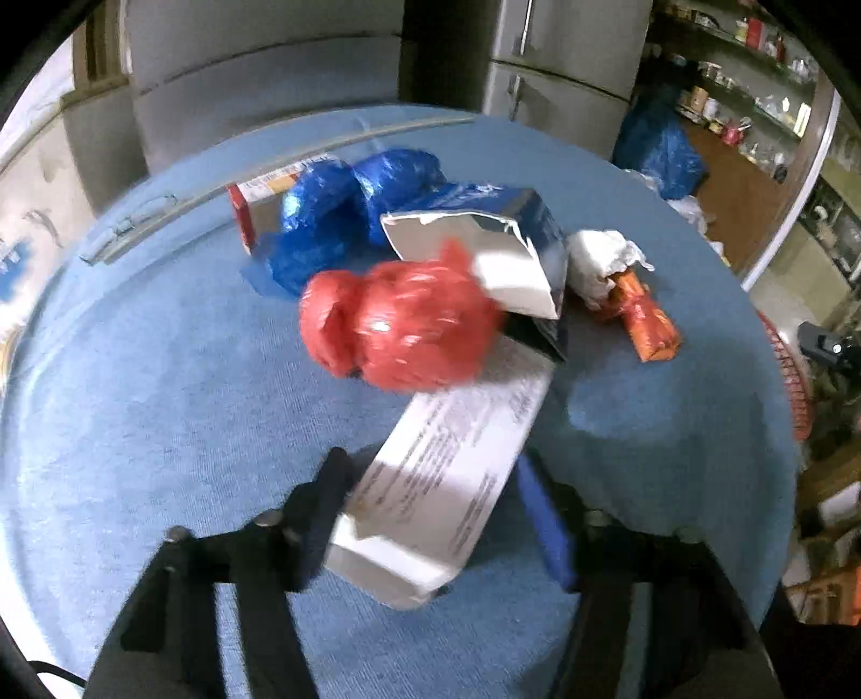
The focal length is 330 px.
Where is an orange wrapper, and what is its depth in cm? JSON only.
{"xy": [646, 318], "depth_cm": 15.8}
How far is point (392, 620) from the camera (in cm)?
9.4
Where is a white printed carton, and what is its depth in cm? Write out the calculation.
Location: (441, 484)
Edge pixels: (386, 440), (498, 497)
Span in pixels = sqrt((498 - 386)^2 + (497 - 440)^2) = 126 px
Actual span: about 4.4 cm
Depth = focal length * actual span / span in pixels = 330 * 4.4 / 126 = 11.5 cm
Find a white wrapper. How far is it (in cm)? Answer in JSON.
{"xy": [596, 257], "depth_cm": 15.5}
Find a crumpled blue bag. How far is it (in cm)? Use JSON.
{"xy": [344, 214], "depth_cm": 16.0}
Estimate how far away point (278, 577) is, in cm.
5.4
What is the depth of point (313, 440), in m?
0.13
